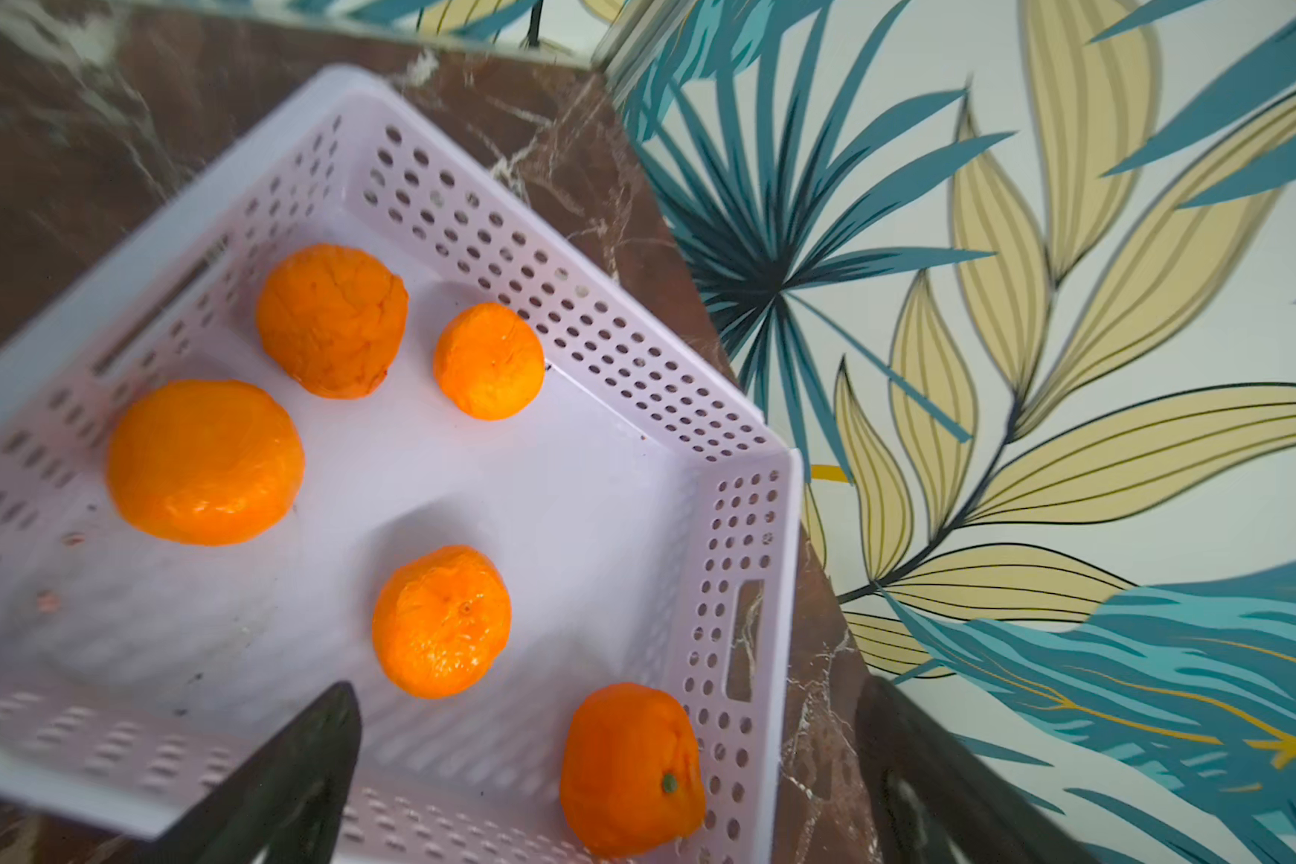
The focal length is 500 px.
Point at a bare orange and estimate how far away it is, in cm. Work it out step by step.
Position in the image: (442, 605)
Edges: (413, 562), (471, 685)
Apparent size = sqrt((471 - 413)^2 + (685 - 562)^2) = 136 px
Actual size: about 5.8 cm
Depth = focal length * actual size / apparent size = 500 * 5.8 / 136 = 21.3 cm
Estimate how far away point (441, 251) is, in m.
0.300
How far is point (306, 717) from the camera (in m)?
0.081
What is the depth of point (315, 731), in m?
0.080
